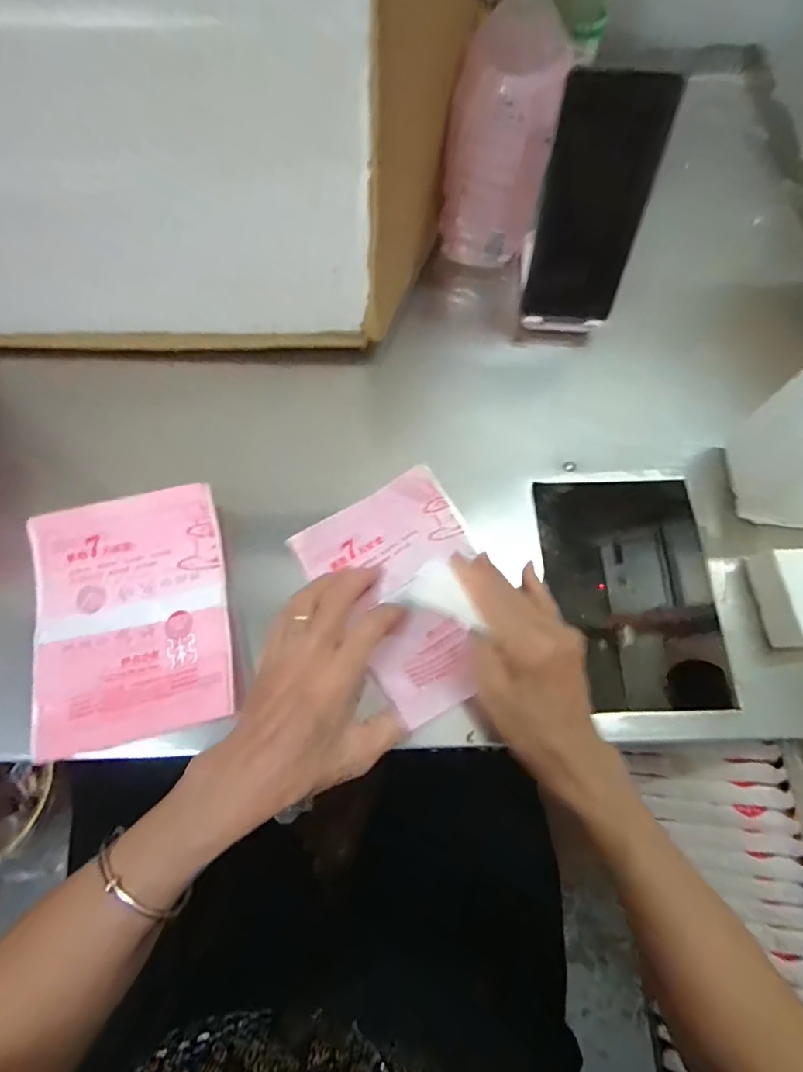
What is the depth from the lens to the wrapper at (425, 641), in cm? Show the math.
Edge pixels: (351, 504), (464, 701)
Actual size parallel to the image plane ~ 16.1 cm
Size in the image = sqrt((464 - 351)**2 + (701 - 504)**2) = 227 px
Focal length ~ 510 px
Depth = focal length * actual size / size in the image = 510 * 16.1 / 227 = 36.2 cm
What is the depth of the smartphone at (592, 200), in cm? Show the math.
Edge pixels: (629, 70), (563, 333)
Actual size parallel to the image plane ~ 20.6 cm
Size in the image = sqrt((629 - 563)**2 + (333 - 70)**2) = 271 px
Depth = focal length * actual size / size in the image = 510 * 20.6 / 271 = 38.8 cm
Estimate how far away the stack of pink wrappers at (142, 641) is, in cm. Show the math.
Edge pixels: (130, 496), (130, 742)
Actual size parallel to the image plane ~ 16.3 cm
Size in the image = 742 - 496 = 246 px
Depth = focal length * actual size / size in the image = 510 * 16.3 / 246 = 33.8 cm
